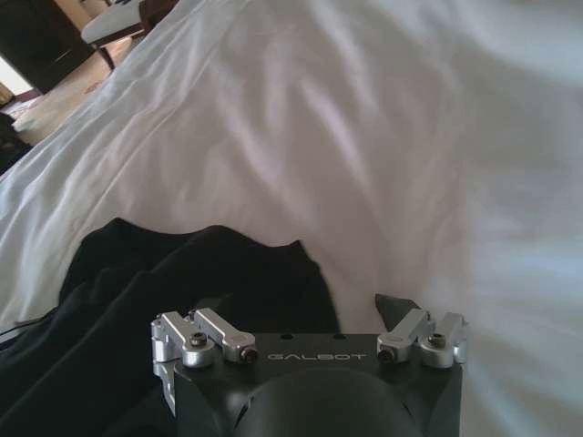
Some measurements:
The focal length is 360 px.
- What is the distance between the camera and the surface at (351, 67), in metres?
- 0.338 m
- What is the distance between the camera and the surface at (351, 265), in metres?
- 0.214 m
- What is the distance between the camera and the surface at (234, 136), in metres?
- 0.351 m
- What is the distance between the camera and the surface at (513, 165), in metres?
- 0.205 m
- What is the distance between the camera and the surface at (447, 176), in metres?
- 0.219 m
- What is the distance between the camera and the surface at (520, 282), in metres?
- 0.168 m
